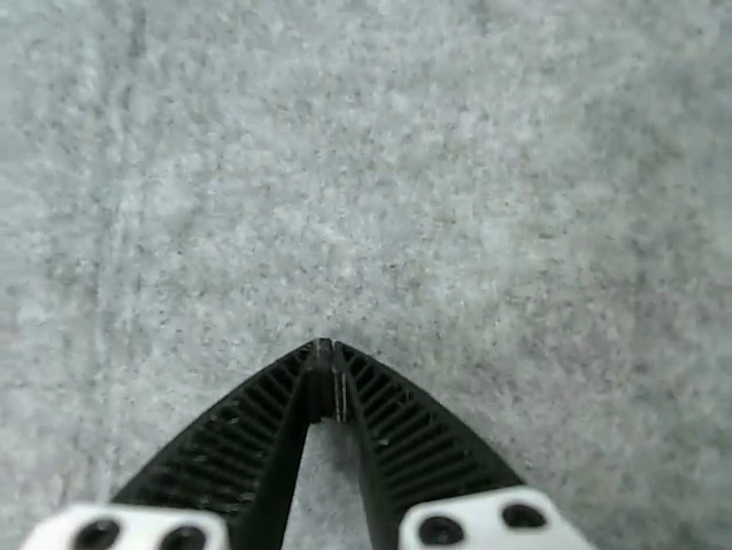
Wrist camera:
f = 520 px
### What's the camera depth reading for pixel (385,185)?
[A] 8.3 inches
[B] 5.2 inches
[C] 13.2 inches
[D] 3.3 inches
[B] 5.2 inches

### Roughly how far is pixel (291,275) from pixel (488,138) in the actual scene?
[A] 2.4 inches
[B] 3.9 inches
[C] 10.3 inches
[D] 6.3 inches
[A] 2.4 inches

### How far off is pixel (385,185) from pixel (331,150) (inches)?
0.7 inches.

